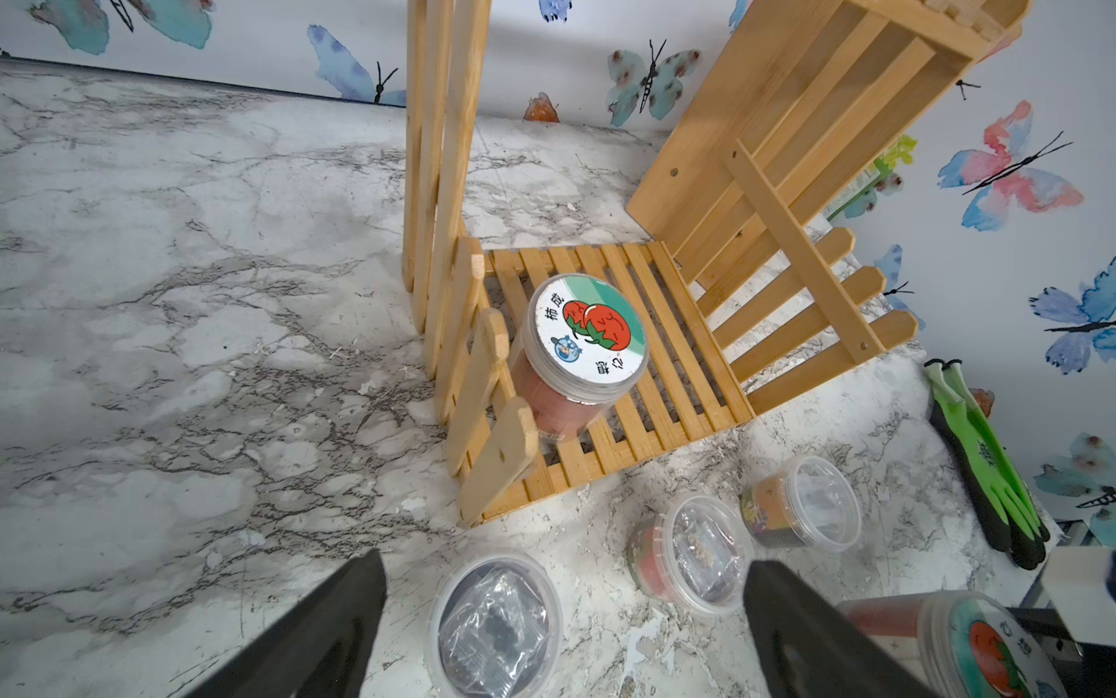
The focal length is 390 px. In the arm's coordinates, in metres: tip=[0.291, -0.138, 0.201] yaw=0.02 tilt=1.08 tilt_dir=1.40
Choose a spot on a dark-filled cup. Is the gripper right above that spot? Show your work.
Dark-filled cup: pixel (495, 623)
Where the gripper would land: (475, 604)
Offset right in the picture ≈ 0.011 m
Offset up in the picture ≈ -0.008 m
Picture right, in the arm's axes = (cos(yaw), sin(yaw)) = (cos(0.02), sin(0.02)) = (1.000, 0.020)
Picture up, in the arm's axes = (-sin(yaw), cos(yaw)) = (-0.020, 1.000)
Move = offset right × picture right + offset up × picture up = 0.011 × (1.000, 0.020) + (-0.008) × (-0.020, 1.000) = (0.011, -0.008) m
New position = tip + move = (0.291, -0.138) + (0.011, -0.008) = (0.302, -0.146) m
Distance to move = √(0.011² + (-0.008)²) = 0.014 m
Lined up (within 0.02 m)? 0.014 < 0.02, so yes
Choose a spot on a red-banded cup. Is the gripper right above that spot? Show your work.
Red-banded cup: pixel (687, 556)
Where the gripper would land: (475, 604)
Offset right in the picture ≈ 0.131 m
Offset up in the picture ≈ 0.026 m
Picture right, in the arm's axes = (cos(yaw), sin(yaw)) = (cos(0.02), sin(0.02)) = (1.000, 0.020)
Picture up, in the arm's axes = (-sin(yaw), cos(yaw)) = (-0.020, 1.000)
Move = offset right × picture right + offset up × picture up = 0.131 × (1.000, 0.020) + 0.026 × (-0.020, 1.000) = (0.130, 0.029) m
New position = tip + move = (0.291, -0.138) + (0.130, 0.029) = (0.421, -0.109) m
Distance to move = √(0.130² + 0.029²) = 0.133 m
Lined up (within 0.02 m)? 0.133 ≥ 0.02, so no
